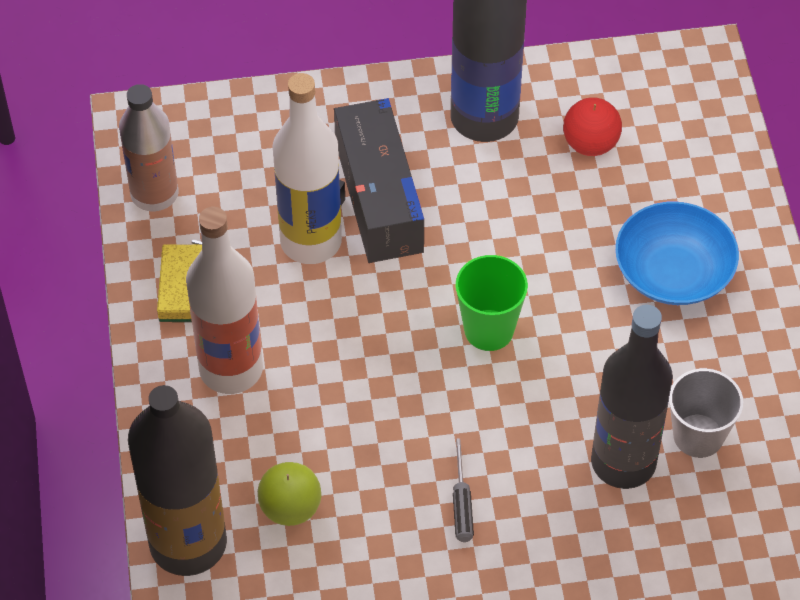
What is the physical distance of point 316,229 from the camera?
269.1cm

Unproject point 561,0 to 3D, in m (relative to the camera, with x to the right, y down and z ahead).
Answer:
(0.289, -0.535, 4.029)

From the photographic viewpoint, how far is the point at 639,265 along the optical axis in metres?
2.740

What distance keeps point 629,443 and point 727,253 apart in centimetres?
35.2

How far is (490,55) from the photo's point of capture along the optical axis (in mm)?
2711

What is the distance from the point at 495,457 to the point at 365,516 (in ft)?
0.550

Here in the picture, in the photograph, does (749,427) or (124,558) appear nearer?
(749,427)

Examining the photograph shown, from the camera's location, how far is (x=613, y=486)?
2.576 meters

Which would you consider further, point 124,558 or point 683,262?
point 124,558

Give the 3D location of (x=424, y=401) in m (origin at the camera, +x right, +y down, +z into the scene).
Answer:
(0.029, 0.119, 2.640)

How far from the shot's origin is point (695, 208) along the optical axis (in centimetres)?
274.9

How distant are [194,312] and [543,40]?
5.246 feet

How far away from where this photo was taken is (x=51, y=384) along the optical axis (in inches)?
141.13

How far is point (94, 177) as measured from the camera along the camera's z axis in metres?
3.812

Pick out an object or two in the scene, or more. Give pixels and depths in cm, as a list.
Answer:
- bottle (148, 151): 269.3 cm
- bowl (677, 253): 275.2 cm

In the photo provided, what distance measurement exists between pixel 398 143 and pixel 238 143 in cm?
22.2

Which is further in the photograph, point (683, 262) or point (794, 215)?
point (794, 215)

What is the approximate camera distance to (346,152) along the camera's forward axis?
275.4 cm
